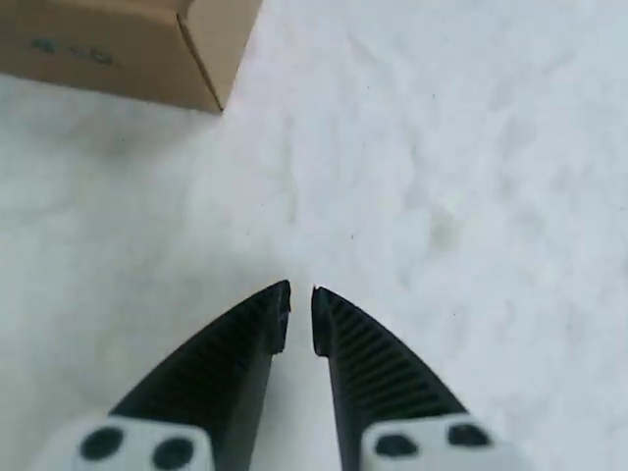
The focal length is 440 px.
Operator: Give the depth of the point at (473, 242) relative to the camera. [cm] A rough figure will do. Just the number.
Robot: 17
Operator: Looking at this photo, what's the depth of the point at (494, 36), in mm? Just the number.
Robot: 193
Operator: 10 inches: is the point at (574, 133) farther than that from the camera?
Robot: no
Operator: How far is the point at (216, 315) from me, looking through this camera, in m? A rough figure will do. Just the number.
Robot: 0.16
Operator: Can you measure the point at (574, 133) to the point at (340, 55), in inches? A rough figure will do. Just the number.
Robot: 4
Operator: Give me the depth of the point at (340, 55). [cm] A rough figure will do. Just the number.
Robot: 19
